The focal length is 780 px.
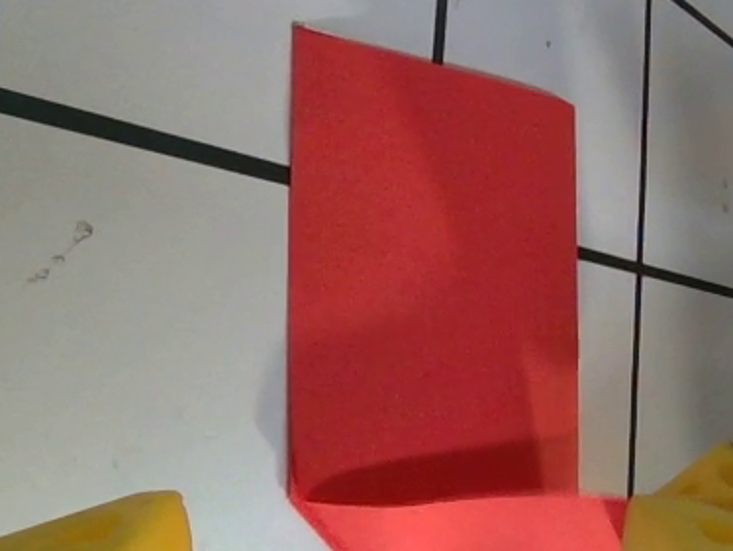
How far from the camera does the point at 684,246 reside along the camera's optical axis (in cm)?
26.8

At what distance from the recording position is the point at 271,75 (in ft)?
0.503

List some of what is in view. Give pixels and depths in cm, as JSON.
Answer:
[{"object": "sheet", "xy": [436, 285], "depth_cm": 18.4}]

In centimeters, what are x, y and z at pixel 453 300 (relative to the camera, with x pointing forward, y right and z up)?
(18.7, 2.1, -0.6)

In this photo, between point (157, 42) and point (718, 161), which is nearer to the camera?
point (157, 42)

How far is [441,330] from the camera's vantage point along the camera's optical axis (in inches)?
7.26

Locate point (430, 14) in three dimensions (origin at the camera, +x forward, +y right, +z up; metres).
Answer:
(0.184, 0.015, 0.063)

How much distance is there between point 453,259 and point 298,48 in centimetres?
6.3

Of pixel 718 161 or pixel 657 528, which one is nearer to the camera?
pixel 657 528

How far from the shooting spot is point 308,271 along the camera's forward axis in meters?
0.159

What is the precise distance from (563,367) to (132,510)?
0.155 metres

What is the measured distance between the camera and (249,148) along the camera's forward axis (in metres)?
0.150

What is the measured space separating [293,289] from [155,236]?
0.031m

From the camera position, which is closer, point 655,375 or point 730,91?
point 655,375

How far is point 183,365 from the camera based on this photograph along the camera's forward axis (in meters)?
0.140

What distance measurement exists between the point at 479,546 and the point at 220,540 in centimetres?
6.5

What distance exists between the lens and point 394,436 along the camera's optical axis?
0.174 meters

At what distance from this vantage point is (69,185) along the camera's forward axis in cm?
12.7
